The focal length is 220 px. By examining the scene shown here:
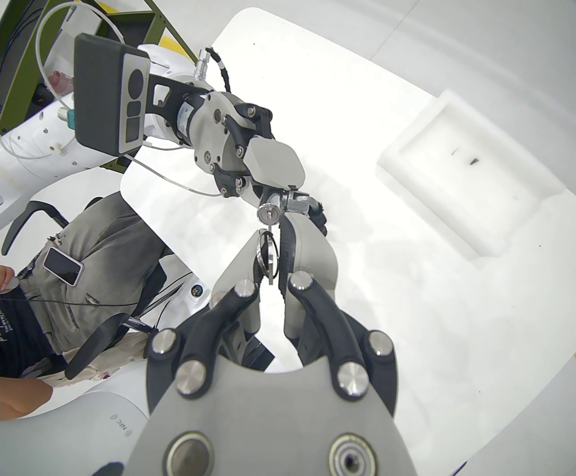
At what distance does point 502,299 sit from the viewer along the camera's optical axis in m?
0.352

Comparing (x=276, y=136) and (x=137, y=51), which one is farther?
(x=276, y=136)

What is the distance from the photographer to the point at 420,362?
380 millimetres

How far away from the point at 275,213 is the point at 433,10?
1.579 metres

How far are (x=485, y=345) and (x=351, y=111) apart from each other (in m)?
0.511

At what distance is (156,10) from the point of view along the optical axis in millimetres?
725

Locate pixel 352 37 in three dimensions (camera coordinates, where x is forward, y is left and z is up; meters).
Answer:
(1.054, -0.378, 1.002)

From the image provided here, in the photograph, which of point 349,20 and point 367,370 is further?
point 349,20

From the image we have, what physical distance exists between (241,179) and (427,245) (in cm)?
37.4

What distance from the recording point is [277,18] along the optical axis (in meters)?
0.478

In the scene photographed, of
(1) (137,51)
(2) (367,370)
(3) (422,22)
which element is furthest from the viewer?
(3) (422,22)

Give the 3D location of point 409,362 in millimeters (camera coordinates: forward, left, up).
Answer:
(384, -243, -248)

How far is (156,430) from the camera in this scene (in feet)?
0.164

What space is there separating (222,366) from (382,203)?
1.384 ft

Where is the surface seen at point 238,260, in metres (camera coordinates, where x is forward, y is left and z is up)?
(0.103, 0.020, -0.015)

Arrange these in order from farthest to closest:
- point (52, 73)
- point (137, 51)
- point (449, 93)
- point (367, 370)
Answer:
point (52, 73) → point (449, 93) → point (137, 51) → point (367, 370)

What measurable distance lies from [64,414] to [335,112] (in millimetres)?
669

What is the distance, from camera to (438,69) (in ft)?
3.119

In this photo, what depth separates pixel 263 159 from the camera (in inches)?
6.39

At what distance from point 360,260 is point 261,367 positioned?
56.4 cm

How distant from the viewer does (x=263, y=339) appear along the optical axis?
0.455 m

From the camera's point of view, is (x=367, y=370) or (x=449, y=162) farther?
(x=449, y=162)

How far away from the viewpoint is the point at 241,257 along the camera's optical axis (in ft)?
0.345
